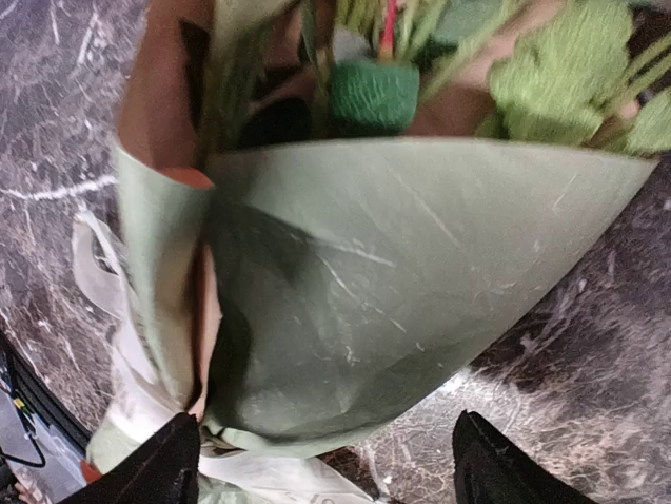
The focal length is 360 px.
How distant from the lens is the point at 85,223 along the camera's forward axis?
0.619 feet

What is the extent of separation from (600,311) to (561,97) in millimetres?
73

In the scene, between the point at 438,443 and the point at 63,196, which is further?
the point at 63,196

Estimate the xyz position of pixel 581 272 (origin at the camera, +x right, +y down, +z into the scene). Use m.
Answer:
(0.084, 0.007, 0.103)

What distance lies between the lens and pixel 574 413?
0.109 m

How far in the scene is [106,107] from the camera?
0.171 meters

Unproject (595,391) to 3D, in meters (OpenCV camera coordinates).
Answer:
(0.098, 0.052, 0.105)

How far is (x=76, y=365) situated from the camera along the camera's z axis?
0.741 ft

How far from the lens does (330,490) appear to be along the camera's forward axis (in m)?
0.138

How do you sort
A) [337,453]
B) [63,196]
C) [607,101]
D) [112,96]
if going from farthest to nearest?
[63,196], [112,96], [337,453], [607,101]

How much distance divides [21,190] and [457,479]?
36.1cm

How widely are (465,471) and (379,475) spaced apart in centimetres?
7.3

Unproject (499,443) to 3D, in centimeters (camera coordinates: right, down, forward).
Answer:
(4.0, 4.6, 7.2)

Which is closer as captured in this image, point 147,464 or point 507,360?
point 147,464

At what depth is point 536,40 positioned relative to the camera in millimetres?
86

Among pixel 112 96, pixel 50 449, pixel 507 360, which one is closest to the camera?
pixel 507 360

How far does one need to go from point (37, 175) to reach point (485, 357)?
0.320 meters

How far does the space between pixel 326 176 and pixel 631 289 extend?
11.1cm

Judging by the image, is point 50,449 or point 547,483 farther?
point 50,449

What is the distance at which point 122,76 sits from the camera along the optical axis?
0.163 meters

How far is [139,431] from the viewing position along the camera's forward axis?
0.110 m

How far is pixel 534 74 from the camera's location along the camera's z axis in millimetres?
89

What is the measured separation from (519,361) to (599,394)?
1.51 inches
